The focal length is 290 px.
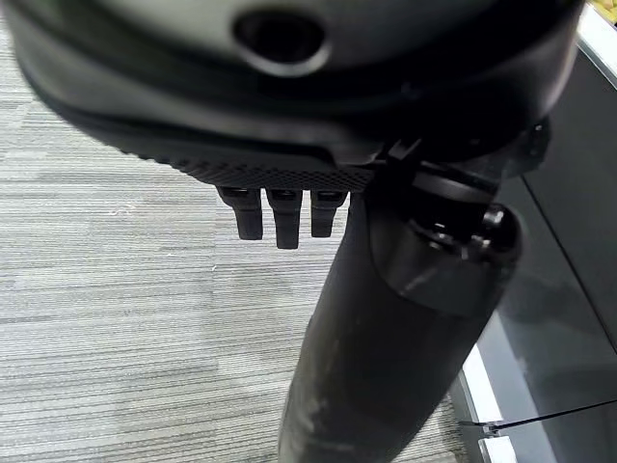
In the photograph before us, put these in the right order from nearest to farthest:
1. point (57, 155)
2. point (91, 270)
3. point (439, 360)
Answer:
1. point (439, 360)
2. point (91, 270)
3. point (57, 155)

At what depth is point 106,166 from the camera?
74.4cm

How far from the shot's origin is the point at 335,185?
7.8 cm

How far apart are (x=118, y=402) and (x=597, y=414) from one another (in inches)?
33.29

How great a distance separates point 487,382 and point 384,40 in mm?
585

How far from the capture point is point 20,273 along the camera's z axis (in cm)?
59.2

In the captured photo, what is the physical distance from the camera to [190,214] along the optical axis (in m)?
0.719

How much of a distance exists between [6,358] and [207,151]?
741 millimetres

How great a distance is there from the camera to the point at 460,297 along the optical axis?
0.061 m

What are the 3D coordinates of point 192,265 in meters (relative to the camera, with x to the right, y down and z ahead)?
(-0.294, 0.050, 0.662)

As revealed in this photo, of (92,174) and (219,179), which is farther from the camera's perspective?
(92,174)

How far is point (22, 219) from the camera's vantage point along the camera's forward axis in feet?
2.124

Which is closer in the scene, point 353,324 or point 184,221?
point 353,324

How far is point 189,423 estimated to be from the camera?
52.8 cm

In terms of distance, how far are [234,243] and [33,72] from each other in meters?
0.675

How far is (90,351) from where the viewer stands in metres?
0.552

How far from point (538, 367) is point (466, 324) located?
613 millimetres

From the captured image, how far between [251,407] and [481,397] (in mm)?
408

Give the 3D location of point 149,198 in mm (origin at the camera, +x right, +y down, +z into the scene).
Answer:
(-425, -112, 723)

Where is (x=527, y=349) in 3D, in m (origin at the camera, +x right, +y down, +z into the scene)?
(0.373, 0.192, 0.533)

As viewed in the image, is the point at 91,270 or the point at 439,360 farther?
the point at 91,270

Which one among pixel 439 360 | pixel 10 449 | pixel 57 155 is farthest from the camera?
pixel 57 155

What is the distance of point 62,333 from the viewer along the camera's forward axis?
55.7cm
